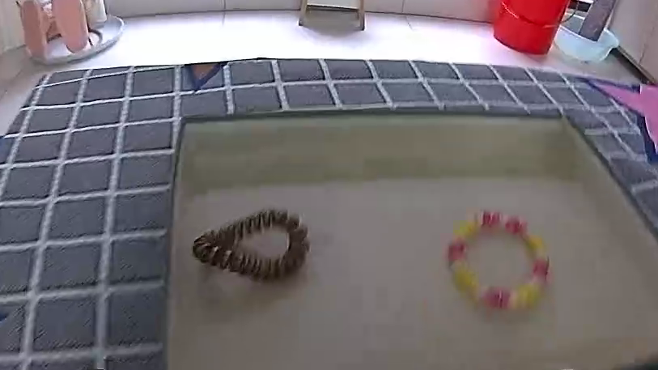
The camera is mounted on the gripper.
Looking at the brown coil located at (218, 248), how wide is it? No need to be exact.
That'd be about 5 cm.
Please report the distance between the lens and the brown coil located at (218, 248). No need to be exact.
Maybe 25 cm.
